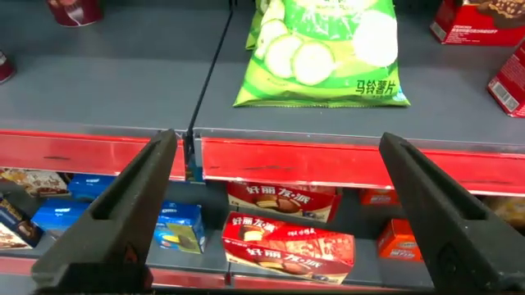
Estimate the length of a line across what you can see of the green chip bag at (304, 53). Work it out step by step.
Real size ~ 13.3 cm
Edges: (253, 53), (397, 53)
Size in pixels = 397 - 253 = 144 px
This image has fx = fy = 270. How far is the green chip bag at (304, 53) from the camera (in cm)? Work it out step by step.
Distance from the camera = focal length * real size / size in pixels = 270 * 13.3 / 144 = 24.9 cm
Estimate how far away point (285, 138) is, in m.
0.253
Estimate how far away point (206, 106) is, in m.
0.280
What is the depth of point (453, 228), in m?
0.074
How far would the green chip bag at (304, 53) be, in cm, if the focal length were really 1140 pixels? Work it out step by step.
Distance from the camera = focal length * real size / size in pixels = 1140 * 13.3 / 144 = 105.3 cm
